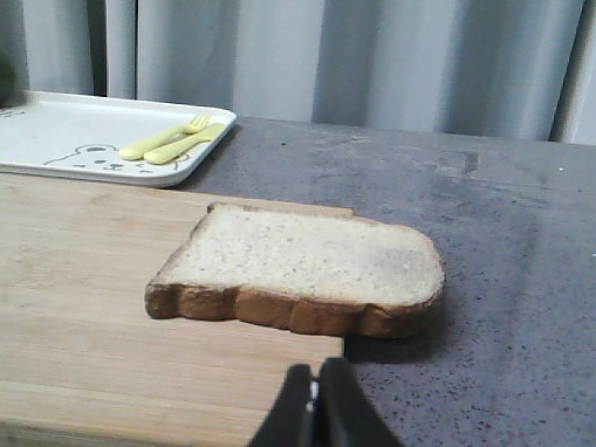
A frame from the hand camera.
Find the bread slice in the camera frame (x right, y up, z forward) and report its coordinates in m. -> -0.005, -0.013, 0.280
